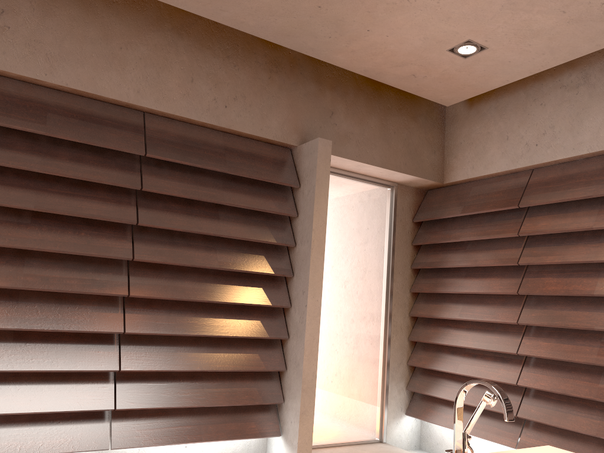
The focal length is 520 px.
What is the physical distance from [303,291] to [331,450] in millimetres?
1263

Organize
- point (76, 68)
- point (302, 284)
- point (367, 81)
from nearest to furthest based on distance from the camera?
point (76, 68) < point (302, 284) < point (367, 81)

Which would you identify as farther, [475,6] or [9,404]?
[475,6]

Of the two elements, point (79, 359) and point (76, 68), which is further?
point (76, 68)

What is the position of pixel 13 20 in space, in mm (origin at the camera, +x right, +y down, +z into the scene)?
(-1438, -1029, 2610)

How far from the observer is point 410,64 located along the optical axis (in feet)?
10.7

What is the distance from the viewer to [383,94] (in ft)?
12.8

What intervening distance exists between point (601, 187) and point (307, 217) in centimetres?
171

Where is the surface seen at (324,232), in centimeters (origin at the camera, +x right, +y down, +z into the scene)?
(14, 4, 319)

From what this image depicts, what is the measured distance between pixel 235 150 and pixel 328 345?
1559mm

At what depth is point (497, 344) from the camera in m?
3.45

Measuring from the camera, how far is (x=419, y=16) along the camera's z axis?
107 inches

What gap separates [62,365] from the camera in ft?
8.27

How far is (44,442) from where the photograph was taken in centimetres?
246

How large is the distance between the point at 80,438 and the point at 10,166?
1355mm

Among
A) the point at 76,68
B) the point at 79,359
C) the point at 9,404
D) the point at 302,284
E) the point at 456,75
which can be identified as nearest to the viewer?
the point at 9,404

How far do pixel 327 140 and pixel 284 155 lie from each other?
1.09 ft

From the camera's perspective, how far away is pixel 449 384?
3.78 metres

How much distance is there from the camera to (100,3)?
2844 mm

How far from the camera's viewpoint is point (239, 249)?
314 cm

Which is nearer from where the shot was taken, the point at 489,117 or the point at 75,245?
the point at 75,245

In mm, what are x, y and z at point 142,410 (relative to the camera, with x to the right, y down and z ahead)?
(-847, 978, 2775)

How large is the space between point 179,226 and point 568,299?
2.34 metres
